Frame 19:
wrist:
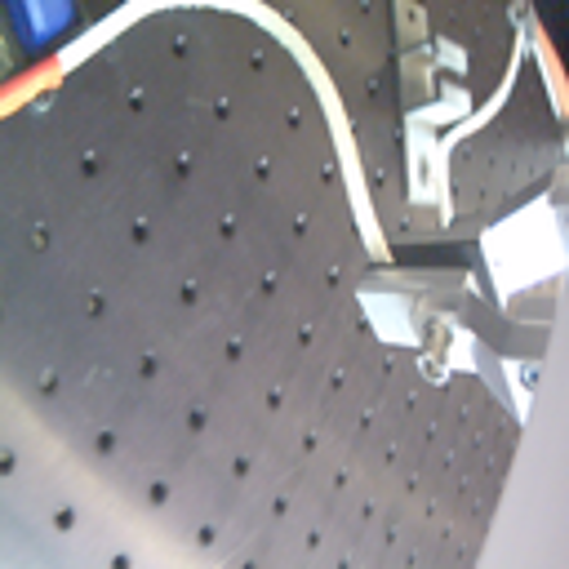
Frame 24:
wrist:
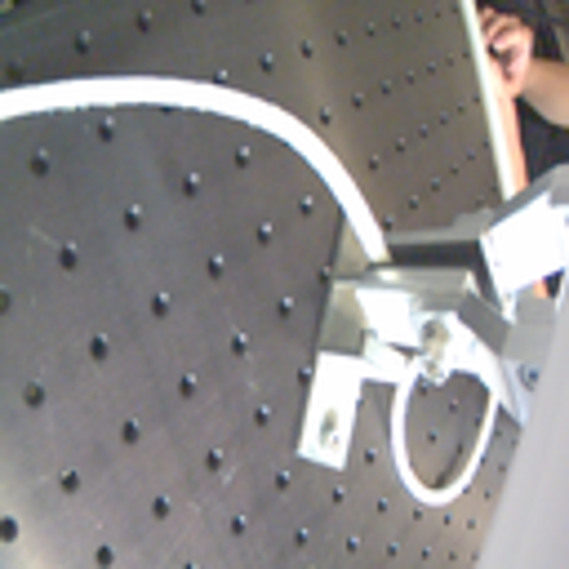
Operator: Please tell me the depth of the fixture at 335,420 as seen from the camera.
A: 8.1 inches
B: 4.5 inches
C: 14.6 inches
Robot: A
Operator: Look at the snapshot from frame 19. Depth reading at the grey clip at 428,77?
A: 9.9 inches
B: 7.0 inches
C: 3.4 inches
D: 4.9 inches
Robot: A
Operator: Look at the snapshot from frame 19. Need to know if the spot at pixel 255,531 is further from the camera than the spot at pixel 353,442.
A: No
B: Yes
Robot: A
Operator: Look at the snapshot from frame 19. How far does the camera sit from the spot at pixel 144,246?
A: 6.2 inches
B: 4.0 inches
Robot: A
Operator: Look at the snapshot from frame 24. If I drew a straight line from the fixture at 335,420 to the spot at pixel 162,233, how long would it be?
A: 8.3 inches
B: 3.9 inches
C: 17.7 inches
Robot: B
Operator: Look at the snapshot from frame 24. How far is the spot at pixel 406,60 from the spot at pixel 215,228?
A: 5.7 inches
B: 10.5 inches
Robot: A
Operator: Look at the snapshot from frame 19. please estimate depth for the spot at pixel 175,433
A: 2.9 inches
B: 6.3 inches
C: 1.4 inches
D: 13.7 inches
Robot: B
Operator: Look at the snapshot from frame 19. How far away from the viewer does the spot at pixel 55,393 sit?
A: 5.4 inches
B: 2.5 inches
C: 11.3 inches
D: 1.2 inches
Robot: A
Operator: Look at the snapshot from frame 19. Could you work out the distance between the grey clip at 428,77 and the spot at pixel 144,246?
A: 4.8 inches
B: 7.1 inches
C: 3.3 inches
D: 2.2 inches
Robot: B
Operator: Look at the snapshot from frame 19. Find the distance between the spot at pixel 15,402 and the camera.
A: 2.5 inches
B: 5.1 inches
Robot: B
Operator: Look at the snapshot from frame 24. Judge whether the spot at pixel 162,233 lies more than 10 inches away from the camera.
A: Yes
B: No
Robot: B
